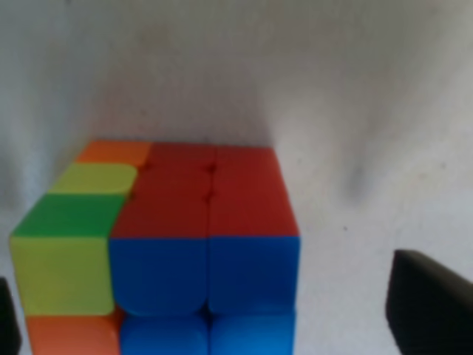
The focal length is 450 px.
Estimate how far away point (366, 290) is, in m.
0.170
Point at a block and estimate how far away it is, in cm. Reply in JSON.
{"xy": [60, 242], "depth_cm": 9.2}
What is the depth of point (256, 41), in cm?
13.3
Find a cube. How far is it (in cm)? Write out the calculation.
Pixel: (259, 334)
Opposite edges: (211, 333), (293, 333)
Size in the image = 293 − 211 = 82 px
True size ≈ 1.9 cm
Depth = focal length × true size ÷ size in the image = 450 × 1.9 ÷ 82 = 10.4 cm
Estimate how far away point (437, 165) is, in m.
0.152
